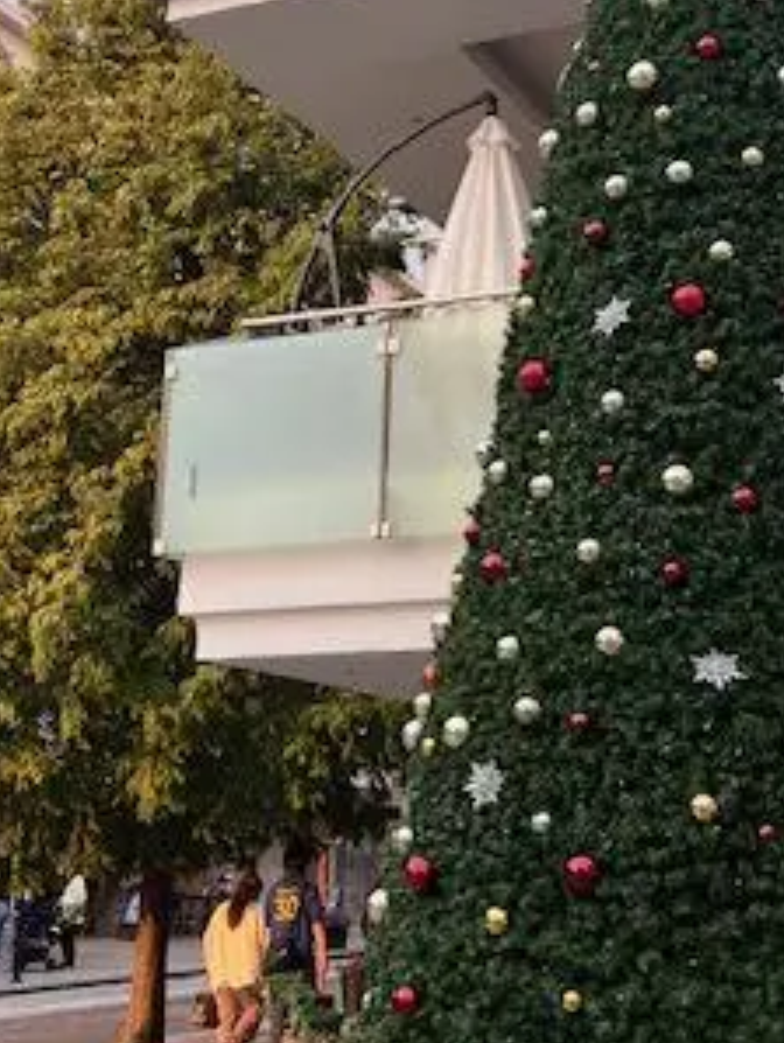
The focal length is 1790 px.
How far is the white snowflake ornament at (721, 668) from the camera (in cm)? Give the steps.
Edges: (692, 672), (744, 672)
True size ≈ 10.7 cm
Size in pixels = 744 − 692 = 52 px
Distance from the camera = focal length × true size ÷ size in pixels = 1790 × 10.7 ÷ 52 = 368.3 cm
